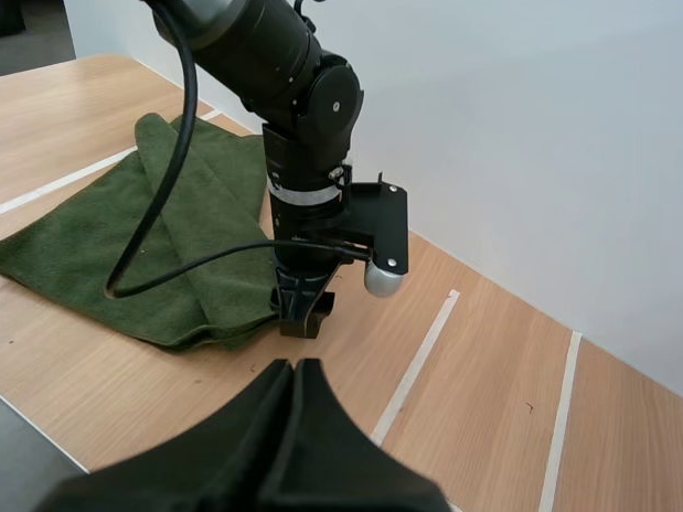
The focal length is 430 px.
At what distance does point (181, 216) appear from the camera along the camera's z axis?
47.7 cm

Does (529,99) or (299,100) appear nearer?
(299,100)

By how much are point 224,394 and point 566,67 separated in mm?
441

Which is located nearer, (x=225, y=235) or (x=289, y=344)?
(x=289, y=344)

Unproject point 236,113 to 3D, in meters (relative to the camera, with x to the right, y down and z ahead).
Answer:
(-0.160, -0.218, 0.656)

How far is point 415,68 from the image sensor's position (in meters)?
0.479

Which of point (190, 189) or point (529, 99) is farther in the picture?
point (190, 189)

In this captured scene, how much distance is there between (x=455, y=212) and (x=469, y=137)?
103 millimetres

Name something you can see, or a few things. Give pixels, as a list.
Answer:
- towel [156, 236]

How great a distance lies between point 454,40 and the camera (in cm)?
44.2

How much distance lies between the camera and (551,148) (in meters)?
0.450

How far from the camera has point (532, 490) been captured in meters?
0.396

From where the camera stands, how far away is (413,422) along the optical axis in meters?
0.410

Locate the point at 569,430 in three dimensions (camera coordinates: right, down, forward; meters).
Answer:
(0.246, 0.188, 0.451)

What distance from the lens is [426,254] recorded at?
1.902 ft

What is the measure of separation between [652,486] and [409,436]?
26.8cm

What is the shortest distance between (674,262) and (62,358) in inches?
23.78

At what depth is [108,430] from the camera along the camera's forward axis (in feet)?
1.097
